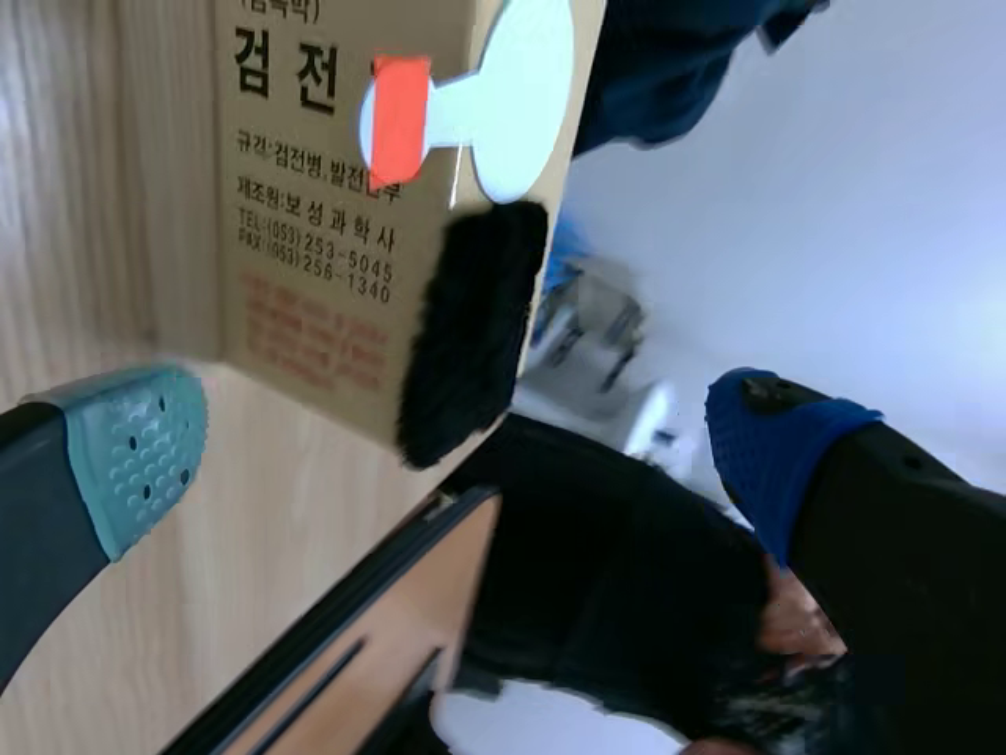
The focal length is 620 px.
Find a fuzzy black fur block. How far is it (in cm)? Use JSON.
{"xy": [464, 338], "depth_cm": 22.3}
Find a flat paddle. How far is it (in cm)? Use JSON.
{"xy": [513, 96], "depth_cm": 19.9}
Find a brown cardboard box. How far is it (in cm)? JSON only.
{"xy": [297, 203], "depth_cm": 21.5}
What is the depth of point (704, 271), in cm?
175.9
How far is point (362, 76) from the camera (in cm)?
18.6
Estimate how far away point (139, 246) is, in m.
0.23
